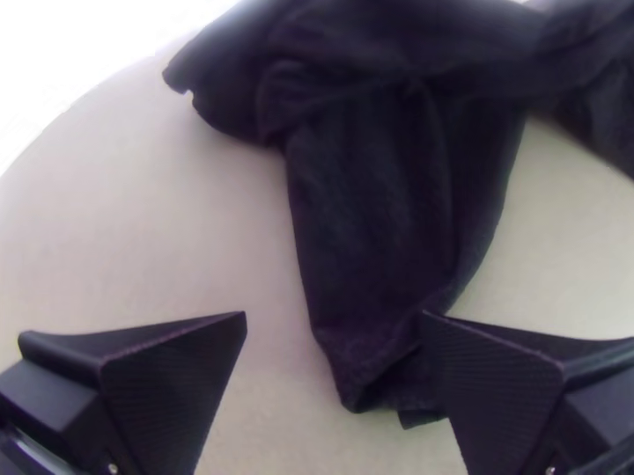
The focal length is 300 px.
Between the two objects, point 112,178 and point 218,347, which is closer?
point 218,347

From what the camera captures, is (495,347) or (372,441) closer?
(495,347)

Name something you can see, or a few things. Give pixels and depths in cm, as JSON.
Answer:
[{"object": "black t-shirt", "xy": [397, 210], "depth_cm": 13.1}]

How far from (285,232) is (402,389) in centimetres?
9.4

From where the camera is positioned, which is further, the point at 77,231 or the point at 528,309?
the point at 77,231

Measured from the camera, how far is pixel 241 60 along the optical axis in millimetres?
140

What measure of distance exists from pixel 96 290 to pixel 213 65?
0.511 ft

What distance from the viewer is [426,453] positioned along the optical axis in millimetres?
111

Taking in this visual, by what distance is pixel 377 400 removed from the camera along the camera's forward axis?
4.44 inches

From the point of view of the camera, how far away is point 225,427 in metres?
0.125

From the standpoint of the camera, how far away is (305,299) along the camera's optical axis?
5.64 inches

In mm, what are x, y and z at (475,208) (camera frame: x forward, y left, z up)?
(130, -75, 14)

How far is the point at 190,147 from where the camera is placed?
0.601 ft

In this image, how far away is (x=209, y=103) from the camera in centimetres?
15.4

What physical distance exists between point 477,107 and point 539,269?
0.095 m

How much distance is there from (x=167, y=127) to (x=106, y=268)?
4.26 inches

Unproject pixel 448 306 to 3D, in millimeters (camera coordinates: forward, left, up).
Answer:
(120, -57, -30)

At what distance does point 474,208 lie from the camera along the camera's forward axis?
0.425 ft
